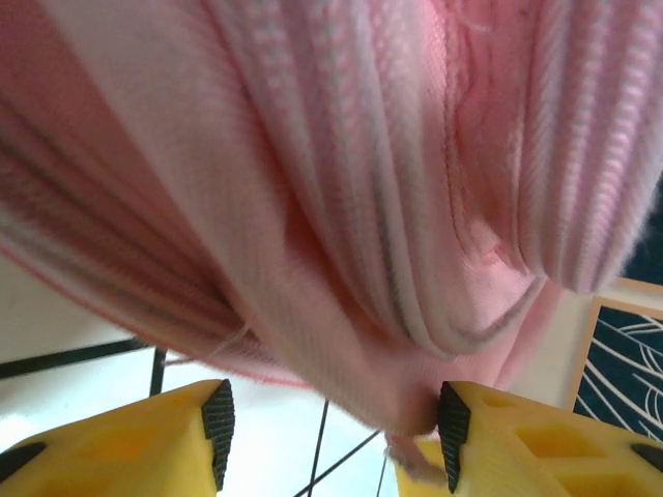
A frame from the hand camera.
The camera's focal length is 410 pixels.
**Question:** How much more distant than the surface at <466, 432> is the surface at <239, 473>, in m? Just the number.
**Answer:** 0.081

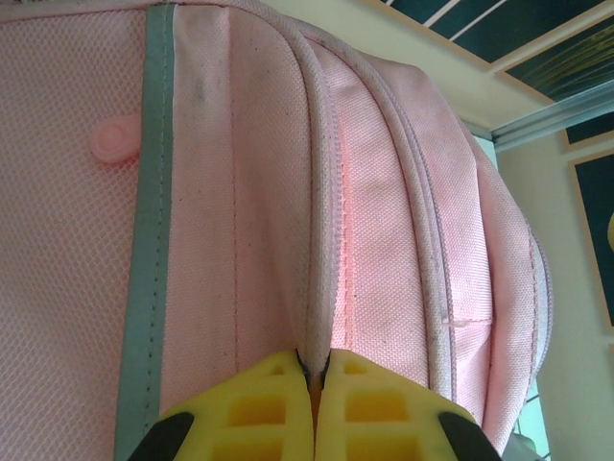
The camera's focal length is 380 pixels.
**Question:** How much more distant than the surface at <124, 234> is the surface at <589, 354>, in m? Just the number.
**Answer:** 0.588

